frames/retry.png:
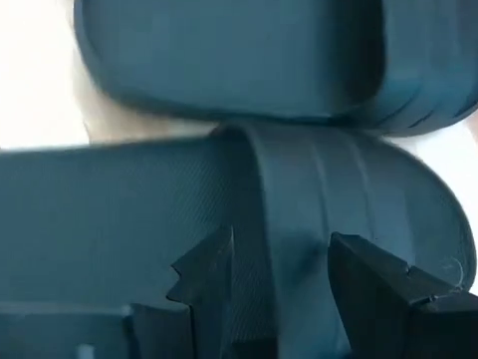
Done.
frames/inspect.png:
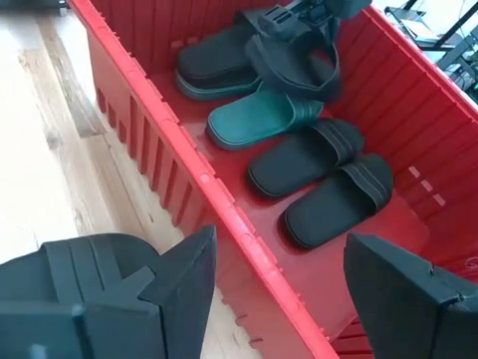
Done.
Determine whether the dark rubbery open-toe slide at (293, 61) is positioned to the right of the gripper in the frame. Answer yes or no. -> Yes.
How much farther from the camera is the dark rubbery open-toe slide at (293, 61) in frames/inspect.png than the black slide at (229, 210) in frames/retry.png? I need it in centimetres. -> 34 cm.
